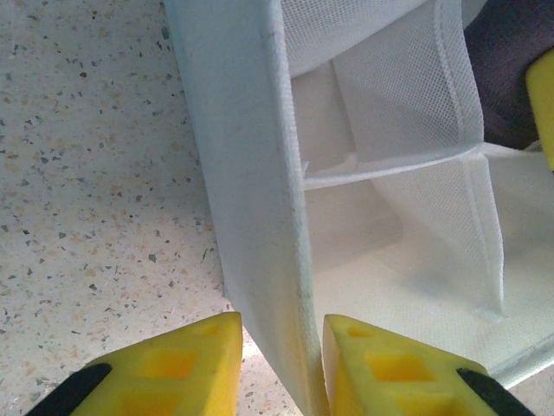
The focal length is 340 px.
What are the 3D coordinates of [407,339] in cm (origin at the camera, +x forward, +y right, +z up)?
(7.3, 2.8, -2.9)

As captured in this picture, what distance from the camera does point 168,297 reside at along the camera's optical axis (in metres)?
0.163

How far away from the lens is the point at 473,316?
5.12 inches

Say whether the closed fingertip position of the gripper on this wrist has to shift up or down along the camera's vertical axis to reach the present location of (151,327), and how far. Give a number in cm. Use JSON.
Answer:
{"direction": "down", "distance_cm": 2.3}

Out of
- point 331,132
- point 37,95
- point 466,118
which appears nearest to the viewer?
point 466,118

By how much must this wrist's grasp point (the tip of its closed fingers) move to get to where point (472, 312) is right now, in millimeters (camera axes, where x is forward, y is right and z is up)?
(39, 76, -7)

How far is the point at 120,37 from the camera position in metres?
0.149

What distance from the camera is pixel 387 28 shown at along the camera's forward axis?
13.4cm

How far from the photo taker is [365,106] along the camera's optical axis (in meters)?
0.165

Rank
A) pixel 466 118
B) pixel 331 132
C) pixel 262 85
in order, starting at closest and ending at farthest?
pixel 262 85 → pixel 466 118 → pixel 331 132

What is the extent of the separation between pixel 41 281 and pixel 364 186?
17.1cm

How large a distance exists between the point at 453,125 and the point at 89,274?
0.161 m

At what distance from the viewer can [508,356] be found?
11.0cm

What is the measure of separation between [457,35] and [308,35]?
0.166 ft

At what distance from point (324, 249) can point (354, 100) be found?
0.083 metres

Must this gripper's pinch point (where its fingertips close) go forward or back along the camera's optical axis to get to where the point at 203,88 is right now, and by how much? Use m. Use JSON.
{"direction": "forward", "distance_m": 0.026}

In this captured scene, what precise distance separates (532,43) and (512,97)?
20 mm

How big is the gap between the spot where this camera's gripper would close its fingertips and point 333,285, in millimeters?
97

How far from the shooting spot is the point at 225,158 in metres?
0.109

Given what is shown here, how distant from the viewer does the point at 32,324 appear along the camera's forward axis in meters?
0.141

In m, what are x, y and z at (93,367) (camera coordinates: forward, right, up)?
(0.063, -0.034, -0.030)

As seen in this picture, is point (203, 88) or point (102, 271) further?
point (102, 271)

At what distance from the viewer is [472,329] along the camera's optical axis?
0.124 metres

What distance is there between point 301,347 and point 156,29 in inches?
5.92

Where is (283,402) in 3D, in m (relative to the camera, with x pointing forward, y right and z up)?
(0.192, 0.004, -0.112)

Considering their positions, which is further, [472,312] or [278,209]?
[472,312]

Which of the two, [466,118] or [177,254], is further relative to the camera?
[177,254]
